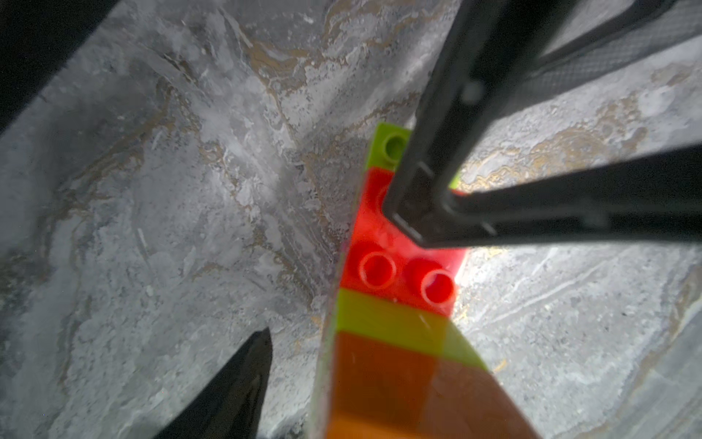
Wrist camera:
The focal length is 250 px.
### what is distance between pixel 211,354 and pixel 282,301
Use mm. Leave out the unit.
46

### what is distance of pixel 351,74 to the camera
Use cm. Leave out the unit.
11.4

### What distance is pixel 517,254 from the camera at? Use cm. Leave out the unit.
12.1

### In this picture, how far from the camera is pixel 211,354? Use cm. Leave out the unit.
12.7

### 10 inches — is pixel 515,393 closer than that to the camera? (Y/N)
Y

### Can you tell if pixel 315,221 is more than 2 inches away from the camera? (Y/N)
Y

